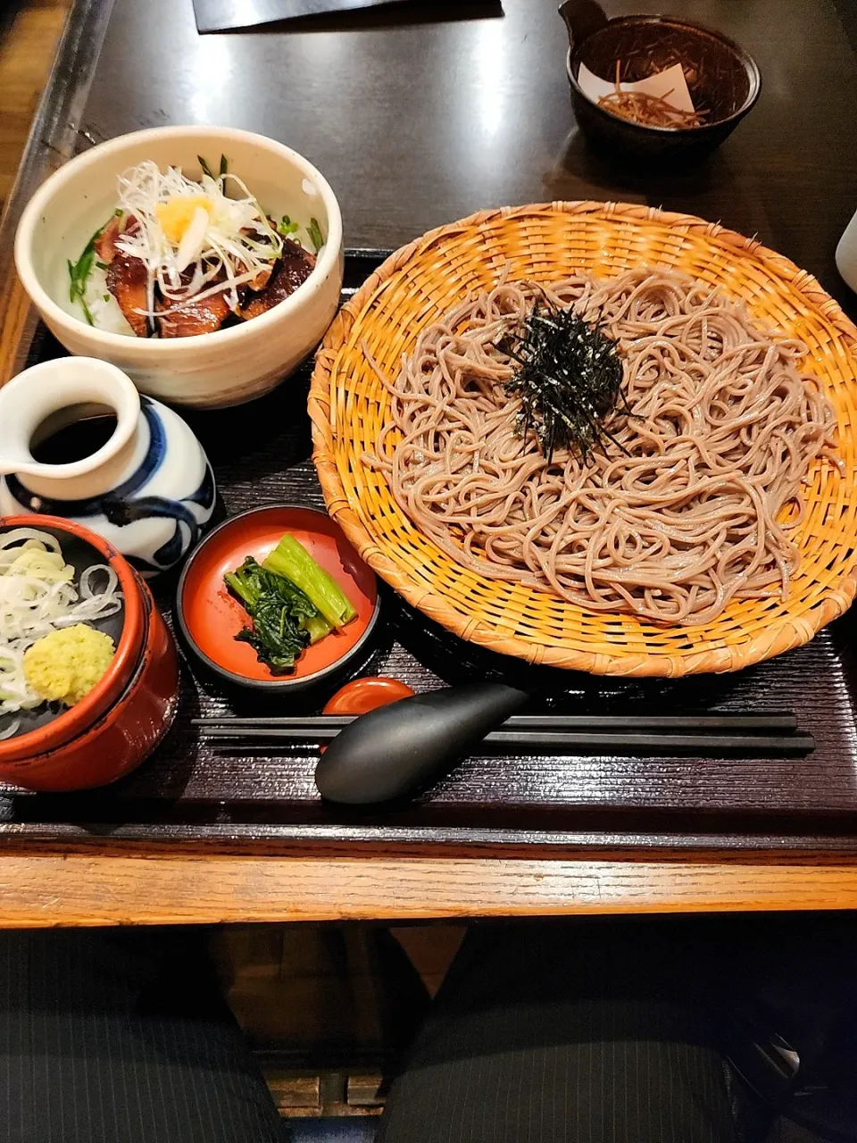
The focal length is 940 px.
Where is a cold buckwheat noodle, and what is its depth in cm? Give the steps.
Position in the image: (615, 504)
Edge pixels: (378, 436), (835, 460)
Size in the image = √((835 − 378)² + (460 − 436)²) = 458 px
Real size ≈ 18.9 cm
Distance from the camera = focal length × real size ÷ size in the image = 940 × 18.9 ÷ 458 = 38.8 cm
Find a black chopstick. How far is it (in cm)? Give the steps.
Position in the image: (561, 739)
Edge pixels: (204, 735), (812, 744)
Size in the image = √((812 − 204)² + (744 − 735)²) = 608 px
Real size ≈ 21.3 cm
Distance from the camera = focal length × real size ÷ size in the image = 940 × 21.3 ÷ 608 = 32.9 cm
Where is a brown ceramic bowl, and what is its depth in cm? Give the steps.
Position in the image: (648, 57)
Edge pixels: (568, 57), (753, 103)
Size in the image = √((753 − 568)² + (103 − 57)²) = 191 px
Real size ≈ 9.8 cm
Distance from the camera = focal length × real size ÷ size in the image = 940 × 9.8 ÷ 191 = 48.2 cm
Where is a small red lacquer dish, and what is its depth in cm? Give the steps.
Position in the image: (228, 614)
Edge pixels: (178, 616), (376, 579)
Size in the image = √((376 − 178)² + (616 − 579)²) = 201 px
Real size ≈ 7.7 cm
Distance from the camera = focal length × real size ÷ size in the image = 940 × 7.7 ÷ 201 = 36.0 cm
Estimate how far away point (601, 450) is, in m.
0.394
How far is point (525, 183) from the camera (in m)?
0.496
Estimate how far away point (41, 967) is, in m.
0.343
